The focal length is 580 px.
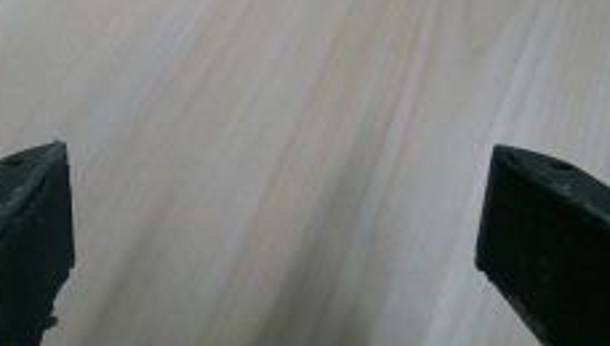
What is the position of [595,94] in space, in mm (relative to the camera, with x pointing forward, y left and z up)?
(172, -80, 22)

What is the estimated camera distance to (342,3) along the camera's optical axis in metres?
0.163

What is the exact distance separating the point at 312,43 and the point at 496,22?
56 millimetres

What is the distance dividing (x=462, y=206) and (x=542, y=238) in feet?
0.204

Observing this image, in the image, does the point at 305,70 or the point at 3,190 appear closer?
the point at 3,190

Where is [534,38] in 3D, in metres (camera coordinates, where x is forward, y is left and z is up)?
(0.174, -0.065, 0.039)

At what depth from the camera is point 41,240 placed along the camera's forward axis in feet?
0.255

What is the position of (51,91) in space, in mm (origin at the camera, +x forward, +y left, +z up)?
(135, 62, 20)

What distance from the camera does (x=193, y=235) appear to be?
13.2 centimetres

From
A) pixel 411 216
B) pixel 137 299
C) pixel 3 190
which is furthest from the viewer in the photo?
pixel 411 216

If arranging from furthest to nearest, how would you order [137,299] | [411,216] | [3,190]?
[411,216]
[137,299]
[3,190]

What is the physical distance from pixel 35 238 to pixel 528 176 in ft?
0.235

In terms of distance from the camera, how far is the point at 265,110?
14.7 cm

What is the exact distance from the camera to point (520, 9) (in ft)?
0.580

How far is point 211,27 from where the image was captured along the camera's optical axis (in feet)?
0.497

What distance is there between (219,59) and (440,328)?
0.084 meters

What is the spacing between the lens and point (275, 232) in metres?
0.137

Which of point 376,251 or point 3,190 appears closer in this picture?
point 3,190

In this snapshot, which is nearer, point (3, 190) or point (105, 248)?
point (3, 190)

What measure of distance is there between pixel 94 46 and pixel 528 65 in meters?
0.120

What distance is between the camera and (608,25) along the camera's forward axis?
0.182 metres

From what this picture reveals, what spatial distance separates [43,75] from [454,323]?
0.376 ft

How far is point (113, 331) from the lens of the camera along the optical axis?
0.121 meters
